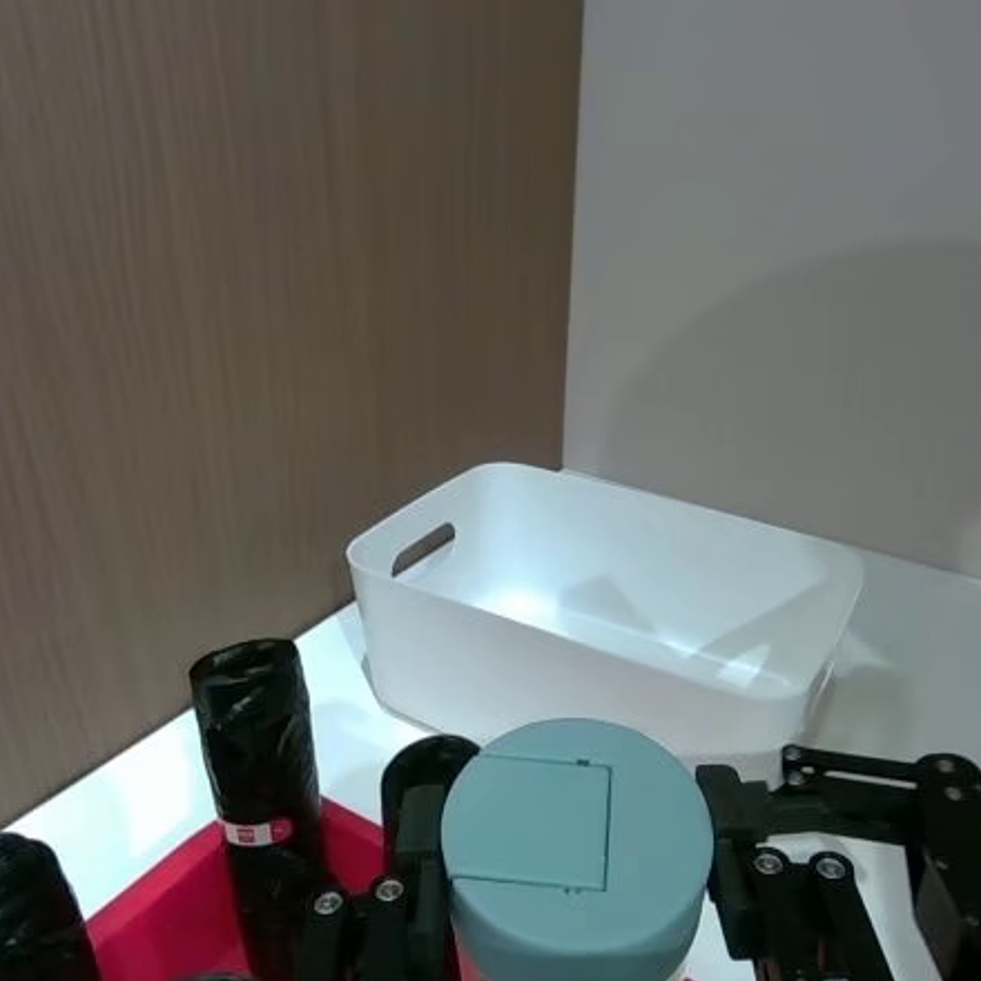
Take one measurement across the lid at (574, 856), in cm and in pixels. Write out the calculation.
Real size ≈ 4.9 cm
Endpoints: (445, 864), (712, 848)
Size in pixels = √((712 - 445)² + (864 - 848)²) = 267 px
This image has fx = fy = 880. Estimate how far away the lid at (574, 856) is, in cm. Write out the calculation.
Distance = focal length × real size / size in pixels = 880 × 4.9 / 267 = 16.1 cm
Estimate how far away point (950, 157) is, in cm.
66.1
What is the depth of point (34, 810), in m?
0.514
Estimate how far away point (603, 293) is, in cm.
87.0
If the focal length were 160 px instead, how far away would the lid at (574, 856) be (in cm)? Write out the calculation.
Distance = focal length × real size / size in pixels = 160 × 4.9 / 267 = 2.9 cm
